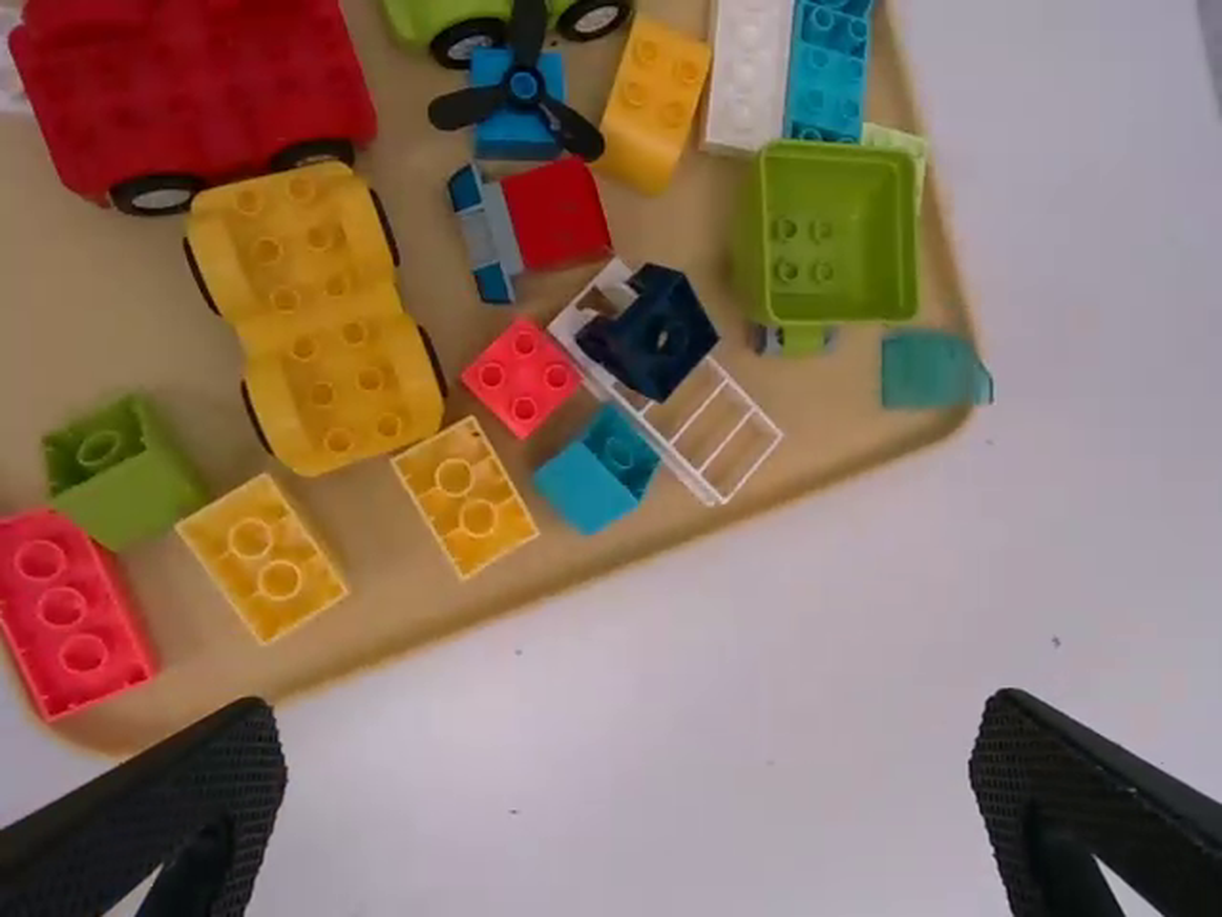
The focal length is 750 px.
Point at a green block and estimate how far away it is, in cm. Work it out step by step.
Pixel: (121, 478)
Endpoints: (87, 417), (148, 538)
Span in pixels = √((148 − 87)² + (538 − 417)²) = 136 px
Actual span ≈ 4.4 cm
Depth = focal length × actual span / span in pixels = 750 × 4.4 / 136 = 24.3 cm
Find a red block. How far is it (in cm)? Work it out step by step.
Pixel: (73, 639)
Endpoints: (24, 515), (100, 700)
Span in pixels = √((100 − 24)² + (700 − 515)²) = 200 px
Actual span ≈ 6.5 cm
Depth = focal length × actual span / span in pixels = 750 × 6.5 / 200 = 24.4 cm
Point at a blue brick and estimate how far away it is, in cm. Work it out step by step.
Pixel: (596, 482)
Endpoints: (559, 514), (640, 436)
Span in pixels = √((640 − 559)² + (514 − 436)²) = 112 px
Actual span ≈ 4.2 cm
Depth = focal length × actual span / span in pixels = 750 × 4.2 / 112 = 28.1 cm
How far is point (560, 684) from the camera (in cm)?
29.5
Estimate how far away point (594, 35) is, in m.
0.284
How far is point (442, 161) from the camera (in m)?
0.275
